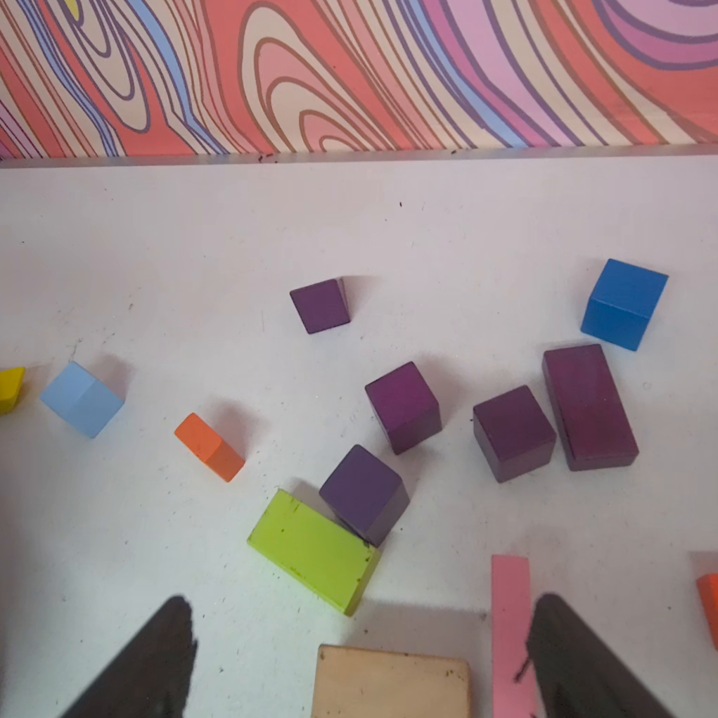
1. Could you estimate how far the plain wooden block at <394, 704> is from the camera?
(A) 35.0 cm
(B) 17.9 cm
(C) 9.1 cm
(B) 17.9 cm
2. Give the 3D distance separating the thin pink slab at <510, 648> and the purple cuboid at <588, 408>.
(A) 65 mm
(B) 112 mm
(B) 112 mm
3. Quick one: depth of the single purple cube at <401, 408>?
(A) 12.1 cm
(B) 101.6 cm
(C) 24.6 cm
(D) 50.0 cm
(C) 24.6 cm
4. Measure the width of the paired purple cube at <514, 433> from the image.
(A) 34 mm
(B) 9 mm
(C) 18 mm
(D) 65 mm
(A) 34 mm
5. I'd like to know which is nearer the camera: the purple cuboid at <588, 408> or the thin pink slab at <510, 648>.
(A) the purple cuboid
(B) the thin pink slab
(B) the thin pink slab
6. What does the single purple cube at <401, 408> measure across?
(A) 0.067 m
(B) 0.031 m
(B) 0.031 m
